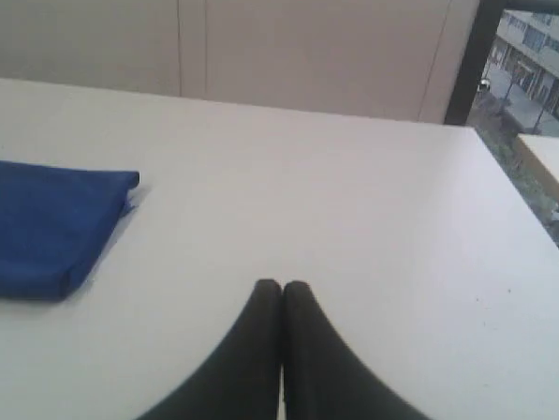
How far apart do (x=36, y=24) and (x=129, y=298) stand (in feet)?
2.288

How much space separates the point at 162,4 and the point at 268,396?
0.862 metres

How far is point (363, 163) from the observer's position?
23.24 inches

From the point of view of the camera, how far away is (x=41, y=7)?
820mm

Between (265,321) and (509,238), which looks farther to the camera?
(509,238)

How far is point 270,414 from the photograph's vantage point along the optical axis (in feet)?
0.221

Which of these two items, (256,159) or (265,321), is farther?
(256,159)

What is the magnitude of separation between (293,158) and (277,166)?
0.032m

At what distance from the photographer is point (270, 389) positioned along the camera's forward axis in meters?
0.074

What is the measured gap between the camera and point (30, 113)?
2.115 feet

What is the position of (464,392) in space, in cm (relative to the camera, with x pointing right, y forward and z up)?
(12.5, 32.0, -12.3)

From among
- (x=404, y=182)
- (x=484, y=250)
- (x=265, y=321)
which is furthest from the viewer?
(x=404, y=182)

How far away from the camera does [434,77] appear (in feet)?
2.850

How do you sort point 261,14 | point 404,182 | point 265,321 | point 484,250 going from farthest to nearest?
point 261,14
point 404,182
point 484,250
point 265,321

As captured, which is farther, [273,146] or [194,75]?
[194,75]

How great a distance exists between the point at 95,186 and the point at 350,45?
1.821ft

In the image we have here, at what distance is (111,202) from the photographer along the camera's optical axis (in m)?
0.462

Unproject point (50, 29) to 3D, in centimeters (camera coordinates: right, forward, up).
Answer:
(-41.8, 83.8, 32.9)

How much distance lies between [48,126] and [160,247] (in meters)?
0.314

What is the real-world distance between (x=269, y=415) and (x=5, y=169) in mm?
528

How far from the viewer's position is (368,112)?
2.955ft

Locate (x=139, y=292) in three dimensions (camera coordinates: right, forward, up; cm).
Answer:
(-11.3, 37.7, -6.6)

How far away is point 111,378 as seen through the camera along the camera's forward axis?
31.0 cm
